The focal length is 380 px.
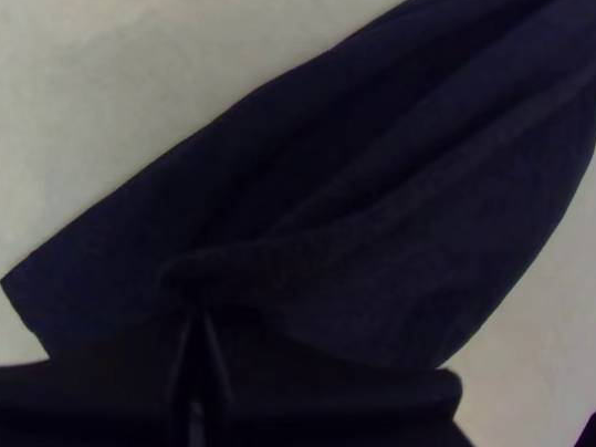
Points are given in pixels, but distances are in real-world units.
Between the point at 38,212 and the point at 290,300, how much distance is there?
0.138 m

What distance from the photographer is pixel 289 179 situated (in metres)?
0.188

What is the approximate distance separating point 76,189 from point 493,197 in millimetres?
241

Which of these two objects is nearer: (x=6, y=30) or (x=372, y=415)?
(x=372, y=415)

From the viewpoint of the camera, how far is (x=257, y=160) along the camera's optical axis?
185mm

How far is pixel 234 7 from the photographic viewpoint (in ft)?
0.604

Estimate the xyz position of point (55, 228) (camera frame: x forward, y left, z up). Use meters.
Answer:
(0.164, 0.121, -0.003)

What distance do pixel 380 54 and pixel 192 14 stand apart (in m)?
0.106

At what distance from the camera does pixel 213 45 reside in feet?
0.596

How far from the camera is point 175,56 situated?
0.177 metres

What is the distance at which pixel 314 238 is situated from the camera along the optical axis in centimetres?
18.7

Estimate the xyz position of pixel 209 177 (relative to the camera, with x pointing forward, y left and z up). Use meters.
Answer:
(0.180, 0.042, 0.022)

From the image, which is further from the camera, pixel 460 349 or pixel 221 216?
pixel 460 349

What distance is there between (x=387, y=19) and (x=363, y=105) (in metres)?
0.063

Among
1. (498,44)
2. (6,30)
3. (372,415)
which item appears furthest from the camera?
(498,44)

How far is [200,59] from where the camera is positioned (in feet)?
0.591

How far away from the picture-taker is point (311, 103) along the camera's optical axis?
190mm

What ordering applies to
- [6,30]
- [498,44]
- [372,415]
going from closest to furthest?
[372,415] < [6,30] < [498,44]

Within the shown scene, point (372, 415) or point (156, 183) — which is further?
point (156, 183)

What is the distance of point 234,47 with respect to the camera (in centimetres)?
18.4

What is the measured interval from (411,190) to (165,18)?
0.161 m

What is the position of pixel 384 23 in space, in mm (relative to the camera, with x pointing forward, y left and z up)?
(201, -58, 115)

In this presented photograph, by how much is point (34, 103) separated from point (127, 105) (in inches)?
2.11
